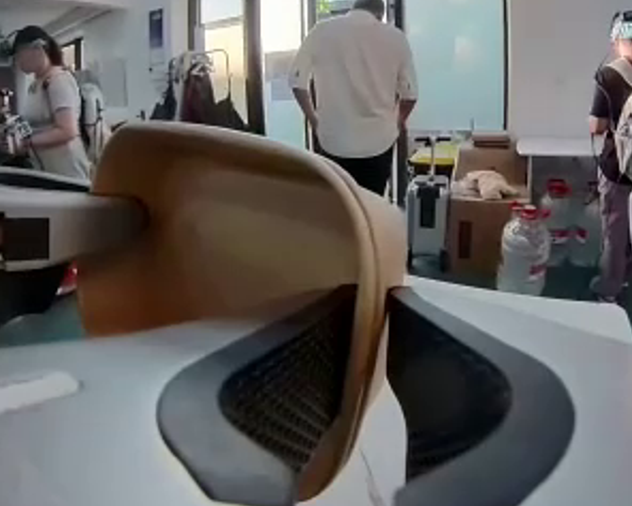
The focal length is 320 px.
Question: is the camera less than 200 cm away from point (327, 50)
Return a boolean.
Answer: True

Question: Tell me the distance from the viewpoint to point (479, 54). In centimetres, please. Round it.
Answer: 191

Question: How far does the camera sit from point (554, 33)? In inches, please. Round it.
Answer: 55

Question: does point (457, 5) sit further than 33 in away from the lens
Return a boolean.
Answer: True

